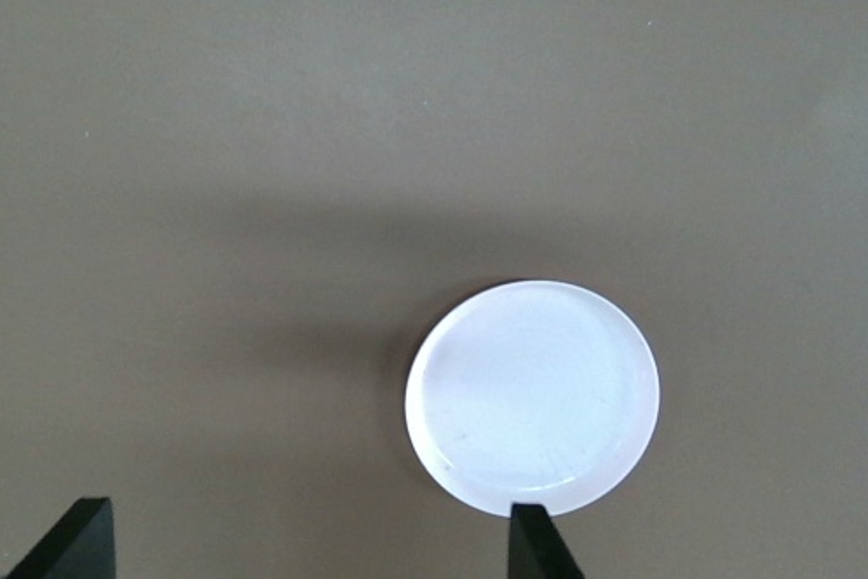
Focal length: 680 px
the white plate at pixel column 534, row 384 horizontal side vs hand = Right.
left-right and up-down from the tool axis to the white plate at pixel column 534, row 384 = 0.144 metres right / 0.064 metres down.
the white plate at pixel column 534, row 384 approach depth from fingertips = 0.337 metres.
